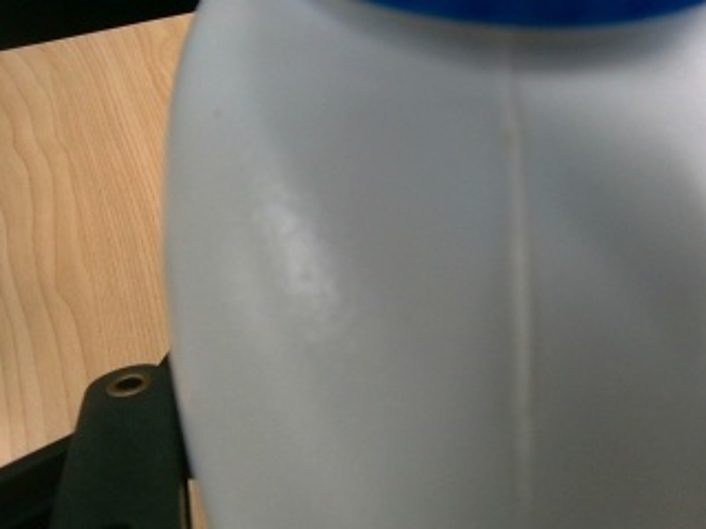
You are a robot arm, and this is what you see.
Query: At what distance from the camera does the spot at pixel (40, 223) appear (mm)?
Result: 293 millimetres
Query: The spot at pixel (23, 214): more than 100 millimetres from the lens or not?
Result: yep
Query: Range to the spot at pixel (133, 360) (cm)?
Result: 24.5 centimetres
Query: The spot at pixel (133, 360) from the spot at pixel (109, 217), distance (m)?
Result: 0.102 metres
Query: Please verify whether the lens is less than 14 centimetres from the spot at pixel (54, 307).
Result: nope
